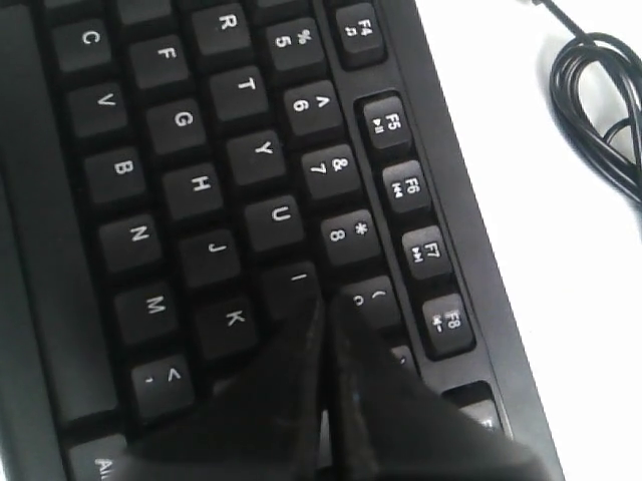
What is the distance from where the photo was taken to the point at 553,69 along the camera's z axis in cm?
16.5

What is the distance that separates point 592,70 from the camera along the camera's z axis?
171 millimetres

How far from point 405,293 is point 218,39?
88 millimetres

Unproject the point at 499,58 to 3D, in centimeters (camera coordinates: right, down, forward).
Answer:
(6.1, -5.5, 16.9)

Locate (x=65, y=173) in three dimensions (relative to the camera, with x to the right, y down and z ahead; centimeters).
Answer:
(-6.8, -1.3, 13.4)

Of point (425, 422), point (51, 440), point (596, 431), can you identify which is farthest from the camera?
point (596, 431)

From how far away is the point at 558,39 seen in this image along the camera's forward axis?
0.562ft

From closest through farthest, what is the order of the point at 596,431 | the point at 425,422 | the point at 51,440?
the point at 425,422 → the point at 51,440 → the point at 596,431

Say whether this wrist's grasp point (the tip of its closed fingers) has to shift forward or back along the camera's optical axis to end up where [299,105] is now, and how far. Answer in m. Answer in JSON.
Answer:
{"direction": "forward", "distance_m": 0.019}

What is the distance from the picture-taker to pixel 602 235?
0.540 feet

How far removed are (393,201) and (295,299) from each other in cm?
3.8

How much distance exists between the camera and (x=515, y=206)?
0.539 feet

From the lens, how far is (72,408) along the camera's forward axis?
0.127m

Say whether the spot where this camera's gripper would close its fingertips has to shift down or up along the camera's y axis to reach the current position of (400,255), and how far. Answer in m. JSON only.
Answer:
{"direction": "up", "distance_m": 0.024}

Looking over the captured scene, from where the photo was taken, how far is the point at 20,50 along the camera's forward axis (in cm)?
13.7

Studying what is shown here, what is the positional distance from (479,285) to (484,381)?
1.01 inches

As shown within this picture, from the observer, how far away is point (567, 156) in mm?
167

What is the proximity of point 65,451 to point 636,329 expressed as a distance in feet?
0.563

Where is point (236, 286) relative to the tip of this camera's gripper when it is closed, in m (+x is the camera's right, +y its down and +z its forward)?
(-0.024, -0.016, 0.013)

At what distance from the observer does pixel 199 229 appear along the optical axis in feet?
0.441

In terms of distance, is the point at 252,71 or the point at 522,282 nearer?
the point at 252,71

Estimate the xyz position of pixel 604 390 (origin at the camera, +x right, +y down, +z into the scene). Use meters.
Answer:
(0.090, 0.054, 0.159)

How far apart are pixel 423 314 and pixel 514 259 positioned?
0.156ft

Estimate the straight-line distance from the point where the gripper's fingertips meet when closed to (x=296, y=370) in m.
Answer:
0.041

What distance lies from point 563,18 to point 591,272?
0.272 ft

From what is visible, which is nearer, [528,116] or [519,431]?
[519,431]

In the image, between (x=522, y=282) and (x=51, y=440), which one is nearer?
(x=51, y=440)
